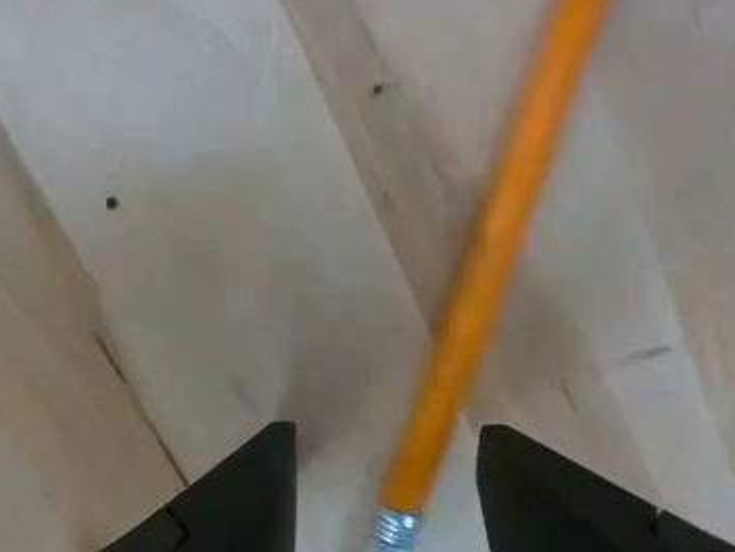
> Gripper-to-orange pencil at pixel (581, 7) alignment offset, please. Use m. Answer in JSON. Positive means right and up.
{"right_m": 0.031, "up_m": 0.068}
> distance camera the orange pencil at pixel (581, 7)
Use m. Answer in JSON.
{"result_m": 0.111}
